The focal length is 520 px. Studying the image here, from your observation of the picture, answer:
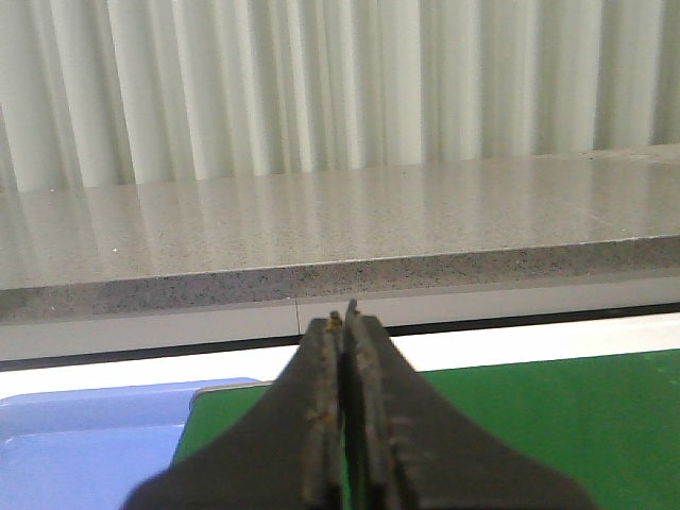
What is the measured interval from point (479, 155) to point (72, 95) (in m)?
0.810

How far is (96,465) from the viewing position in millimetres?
410

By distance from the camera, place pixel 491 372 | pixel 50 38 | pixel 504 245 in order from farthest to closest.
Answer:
pixel 50 38 > pixel 504 245 > pixel 491 372

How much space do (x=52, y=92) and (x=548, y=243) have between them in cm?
95.7

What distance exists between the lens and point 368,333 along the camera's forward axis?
10.9cm

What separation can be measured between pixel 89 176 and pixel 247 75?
382 millimetres

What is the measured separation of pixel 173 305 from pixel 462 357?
0.307m

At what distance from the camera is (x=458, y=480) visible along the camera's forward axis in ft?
0.199

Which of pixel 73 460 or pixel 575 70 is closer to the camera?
pixel 73 460

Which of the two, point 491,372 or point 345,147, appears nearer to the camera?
point 491,372

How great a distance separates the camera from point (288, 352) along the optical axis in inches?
22.06

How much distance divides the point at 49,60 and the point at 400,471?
1.162 m

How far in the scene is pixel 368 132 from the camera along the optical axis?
104.0 cm

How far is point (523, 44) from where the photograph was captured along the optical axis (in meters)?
1.019

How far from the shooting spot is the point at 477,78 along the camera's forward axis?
1023 mm

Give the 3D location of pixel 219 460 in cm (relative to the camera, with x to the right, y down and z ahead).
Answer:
(-1.5, 2.8, 6.5)

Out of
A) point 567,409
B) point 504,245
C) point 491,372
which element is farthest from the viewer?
point 504,245

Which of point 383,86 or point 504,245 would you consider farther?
point 383,86

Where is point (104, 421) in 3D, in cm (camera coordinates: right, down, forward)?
(-20.3, 16.3, 45.2)

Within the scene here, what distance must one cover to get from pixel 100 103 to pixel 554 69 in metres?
0.900

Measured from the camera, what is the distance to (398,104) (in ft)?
3.394

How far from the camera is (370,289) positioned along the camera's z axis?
22.35 inches

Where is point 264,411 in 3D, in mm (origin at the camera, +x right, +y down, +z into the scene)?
(-12, 27, 79)
